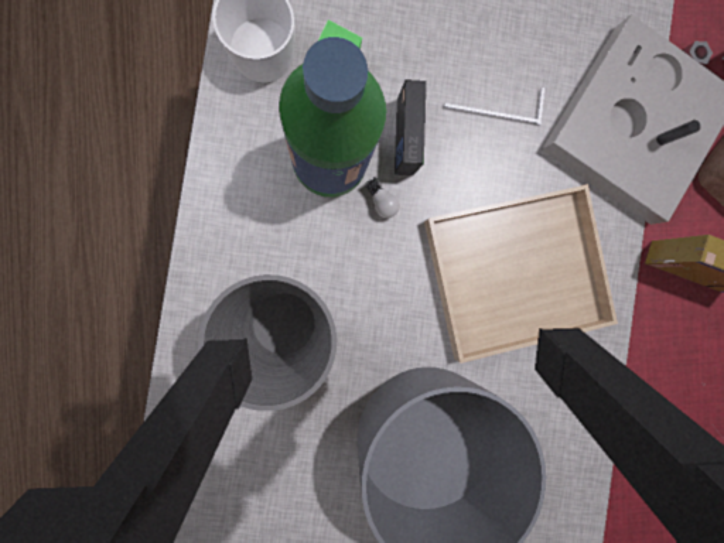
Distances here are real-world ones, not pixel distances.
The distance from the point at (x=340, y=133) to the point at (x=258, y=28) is 173mm.
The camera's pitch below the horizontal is 84 deg.
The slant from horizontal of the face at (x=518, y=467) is 88 deg.
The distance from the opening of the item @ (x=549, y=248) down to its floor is 12mm.
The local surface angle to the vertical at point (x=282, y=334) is 90 deg.
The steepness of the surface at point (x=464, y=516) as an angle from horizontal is 87 deg.
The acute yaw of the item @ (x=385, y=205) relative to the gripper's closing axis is 56 deg.
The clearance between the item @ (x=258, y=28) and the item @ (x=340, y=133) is 43mm.
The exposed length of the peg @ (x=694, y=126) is 30mm.
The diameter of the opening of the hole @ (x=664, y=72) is 33mm.
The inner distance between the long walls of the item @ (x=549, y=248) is 112mm.
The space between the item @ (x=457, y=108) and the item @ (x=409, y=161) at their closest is 24mm.
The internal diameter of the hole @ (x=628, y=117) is 33mm.
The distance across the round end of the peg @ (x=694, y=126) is 10mm.
